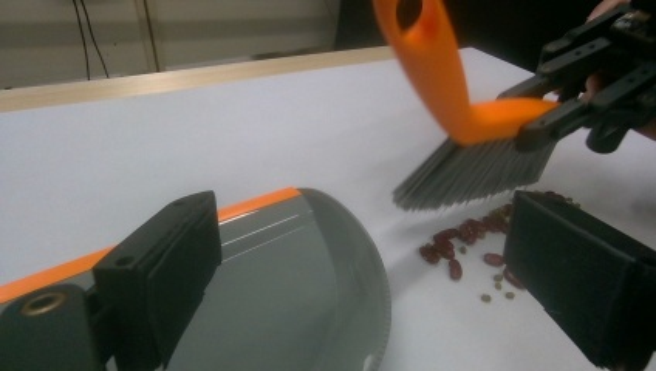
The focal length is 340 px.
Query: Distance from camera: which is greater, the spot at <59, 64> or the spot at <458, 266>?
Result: the spot at <59, 64>
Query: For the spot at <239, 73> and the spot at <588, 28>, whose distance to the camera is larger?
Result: the spot at <239, 73>
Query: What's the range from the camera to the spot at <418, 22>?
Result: ~13.3cm
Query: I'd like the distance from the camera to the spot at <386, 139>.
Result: ~33.9cm
